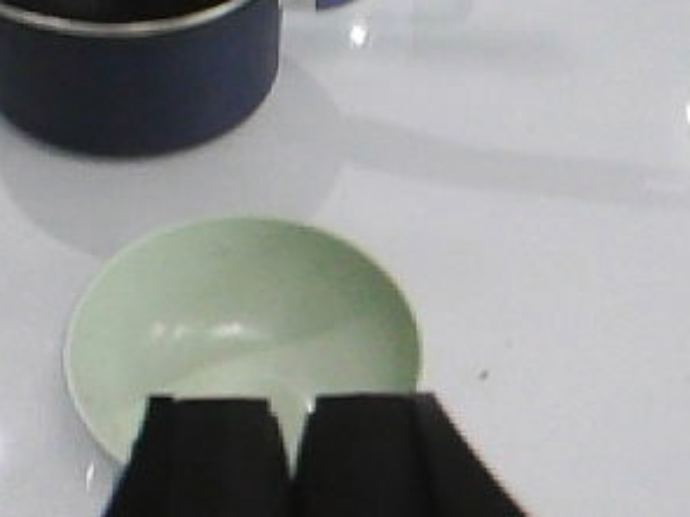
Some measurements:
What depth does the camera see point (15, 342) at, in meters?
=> about 0.496 meters
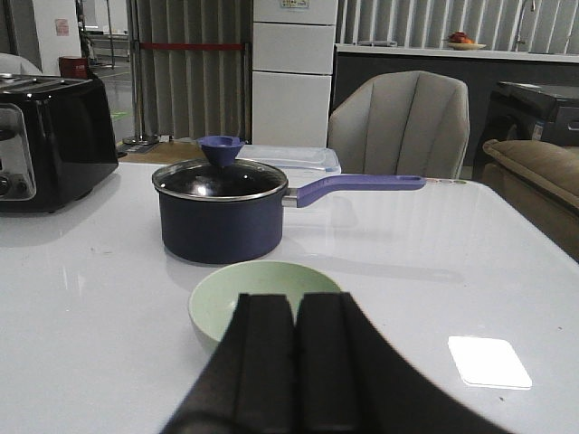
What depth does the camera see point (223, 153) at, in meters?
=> about 0.551 meters
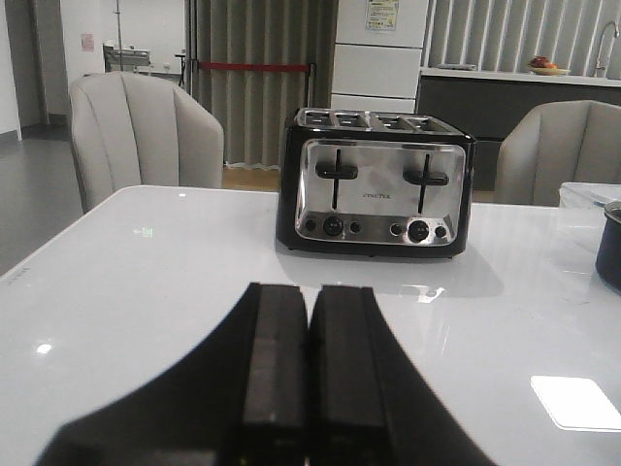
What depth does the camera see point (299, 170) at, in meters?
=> about 0.613 meters
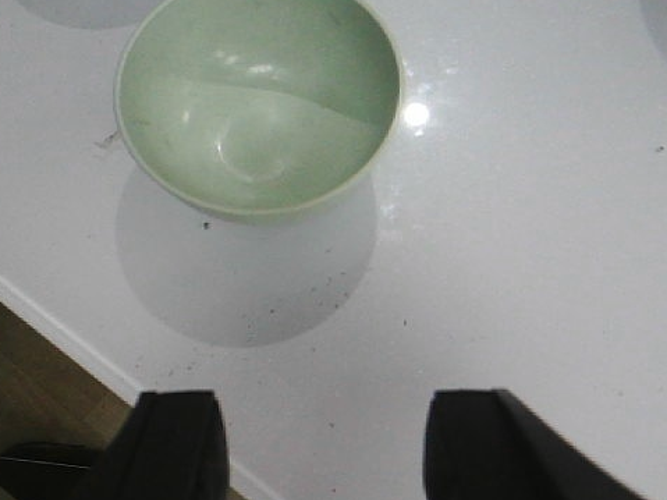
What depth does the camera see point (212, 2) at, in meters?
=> about 0.335 meters
